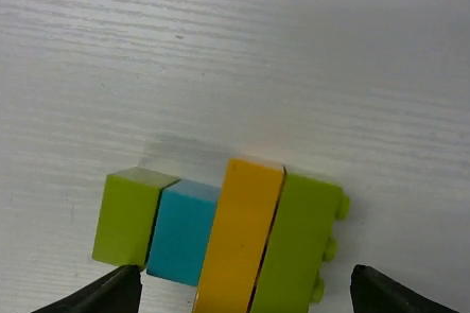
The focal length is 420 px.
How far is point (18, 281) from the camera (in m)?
0.19
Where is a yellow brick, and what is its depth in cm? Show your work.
Pixel: (250, 190)
Opposite edges: (210, 239), (262, 254)
Size in pixels = √((262 − 210)² + (254 − 239)²) = 54 px
Actual size ≈ 1.9 cm
Depth = focal length × actual size / size in pixels = 420 × 1.9 / 54 = 14.8 cm
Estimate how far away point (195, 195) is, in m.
0.15
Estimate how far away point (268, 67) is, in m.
0.16
